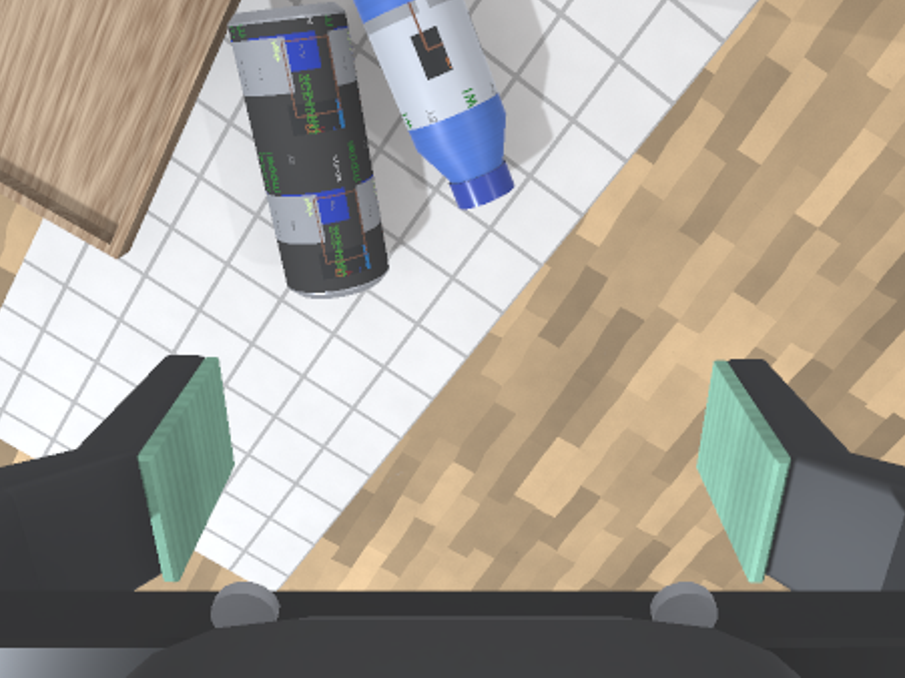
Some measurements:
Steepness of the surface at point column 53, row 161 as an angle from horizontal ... 0°
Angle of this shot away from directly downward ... 26°
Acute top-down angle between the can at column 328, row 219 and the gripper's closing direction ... 83°
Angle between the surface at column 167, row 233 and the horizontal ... 0°
